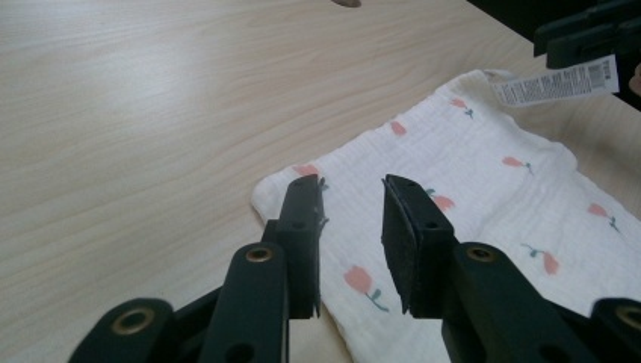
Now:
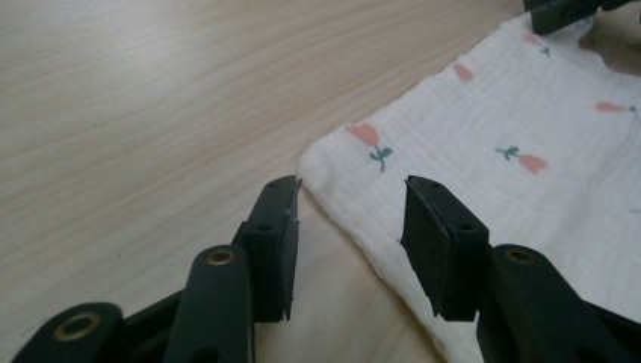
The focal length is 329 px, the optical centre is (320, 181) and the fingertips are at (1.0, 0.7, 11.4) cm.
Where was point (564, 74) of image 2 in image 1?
[482, 132]
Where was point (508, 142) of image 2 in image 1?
[427, 185]
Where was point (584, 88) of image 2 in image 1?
[496, 144]
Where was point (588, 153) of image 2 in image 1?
[487, 198]
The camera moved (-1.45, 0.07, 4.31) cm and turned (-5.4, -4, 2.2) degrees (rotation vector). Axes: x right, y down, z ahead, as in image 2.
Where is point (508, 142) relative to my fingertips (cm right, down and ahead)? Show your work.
Same point in image 1: (427, 185)
Lens distortion: small
Without the rotation = (427, 185) rotated by (5.4, 4, -2.2) degrees = (453, 149)
Disparity in x = 453 − 508 = -55 px
Pixels from centre = 453 − 320 = 133 px
Depth = (focal length × move right − pixels from centre × move ahead) ÷ disparity = (329 × (-1.45) − 133 × 4.31) ÷ (-55) = (-477.05 − 573.23) ÷ (-55) = -1050.28 ÷ (-55) = 19.1 cm
Right of the camera = (x − centre x) × depth ÷ focal length = (508 − 320) × 19.1 ÷ 329 = 10.9 cm
Down from the camera = (y − centre y) × depth ÷ focal length = (142 − 181) × 19.1 ÷ 329 = -2.3 cm
From the fingertips = (right, down, depth) − fingertips = (10.9, -2.3, 19.1) − (1.0, 0.7, 11.4) = (9.9, -3.0, 7.7) cm
If I closed now, would that point be between the fingertips? no
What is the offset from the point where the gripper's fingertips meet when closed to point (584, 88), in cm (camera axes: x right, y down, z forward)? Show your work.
Same point in image 1: (496, 144)
Lens distortion: small
Without the rotation = (496, 144) rotated by (5.4, 4, -2.2) degrees = (528, 102)
Disparity in x = 528 − 584 = -56 px
Pixels from centre = 528 − 320 = 208 px
Depth = (focal length × move right − pixels from centre × move ahead) ÷ disparity = (329 × (-1.45) − 208 × 4.31) ÷ (-56) = (-477.05 − 896.48) ÷ (-56) = -1373.53 ÷ (-56) = 24.5 cm
Right of the camera ≈ 19.8 cm
Down from the camera ≈ -7.0 cm
From the fingertips = (right, down, depth) − fingertips = (19.8, -7.0, 24.5) − (1.0, 0.7, 11.4) = (18.8, -7.7, 13.1) cm
If I closed now, would that point be between the fingertips? no
